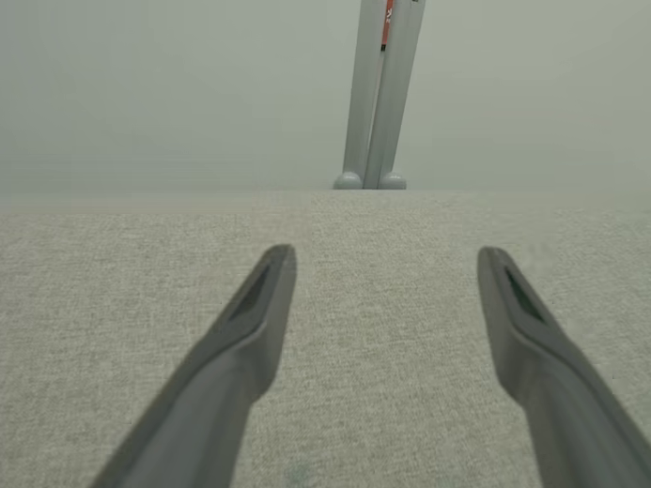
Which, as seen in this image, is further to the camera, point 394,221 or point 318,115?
point 318,115

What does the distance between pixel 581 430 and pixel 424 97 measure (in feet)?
1.93

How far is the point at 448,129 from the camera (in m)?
0.63

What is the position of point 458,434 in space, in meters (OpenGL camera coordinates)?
(0.048, -0.068, -0.160)

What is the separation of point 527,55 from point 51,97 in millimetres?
583

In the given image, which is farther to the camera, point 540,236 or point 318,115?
point 318,115

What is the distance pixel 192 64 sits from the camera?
530mm

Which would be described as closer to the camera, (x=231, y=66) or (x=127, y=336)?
(x=127, y=336)

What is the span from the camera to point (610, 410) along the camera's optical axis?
0.209 ft

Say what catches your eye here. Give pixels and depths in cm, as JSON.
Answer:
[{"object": "grey post", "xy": [394, 58], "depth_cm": 56.2}]

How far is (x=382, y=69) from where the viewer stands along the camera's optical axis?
22.41 inches

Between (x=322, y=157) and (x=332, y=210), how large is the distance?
33.9 centimetres

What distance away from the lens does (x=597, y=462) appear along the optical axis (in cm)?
5.8

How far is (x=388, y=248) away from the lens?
0.26 m

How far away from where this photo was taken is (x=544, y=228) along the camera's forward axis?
295mm

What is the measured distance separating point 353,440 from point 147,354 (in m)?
0.09

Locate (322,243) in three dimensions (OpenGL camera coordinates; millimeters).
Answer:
(-1, 1, -260)

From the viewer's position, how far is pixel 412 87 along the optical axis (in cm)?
58.8
